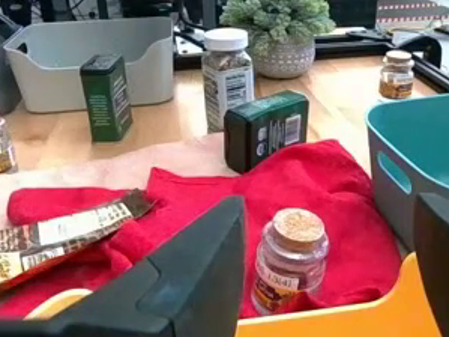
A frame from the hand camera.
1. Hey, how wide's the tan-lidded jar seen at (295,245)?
Around 0.039 meters
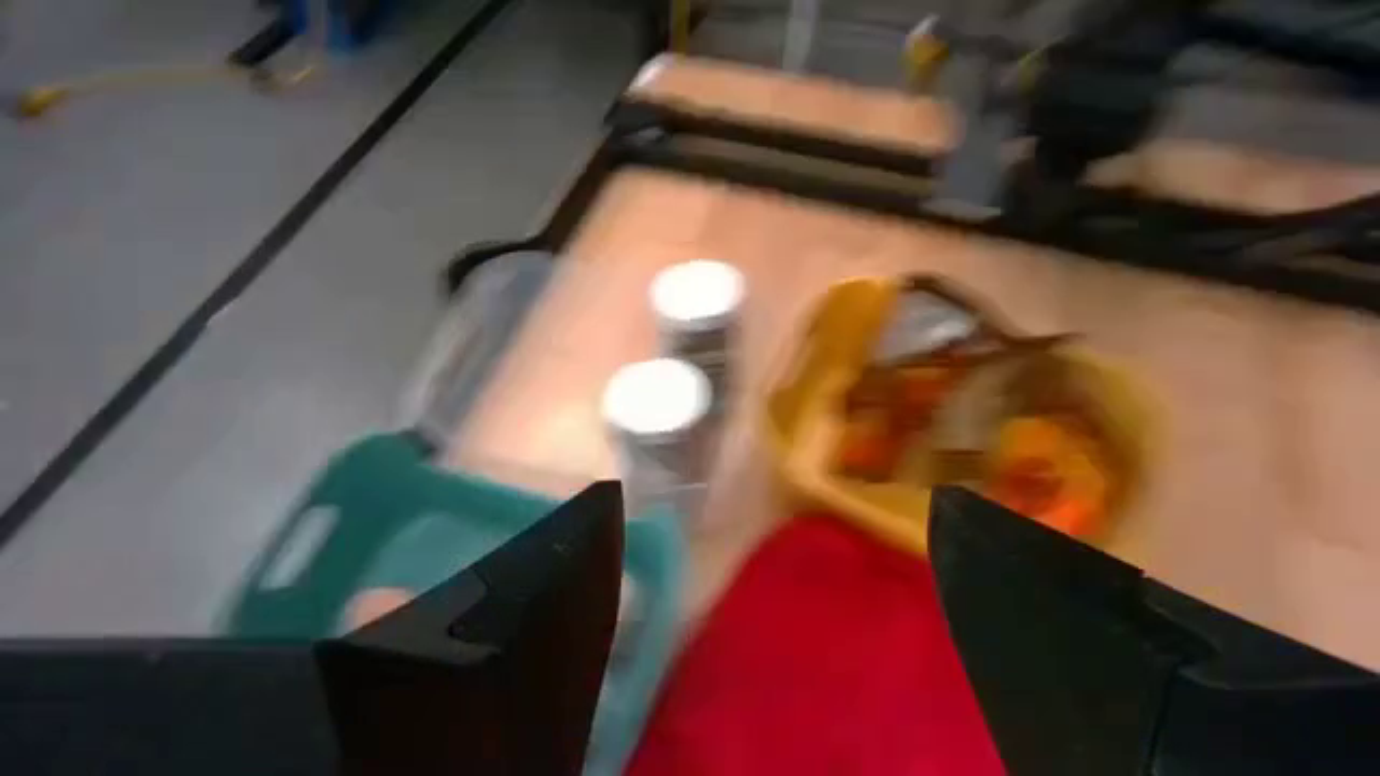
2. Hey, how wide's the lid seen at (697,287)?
Around 0.040 meters
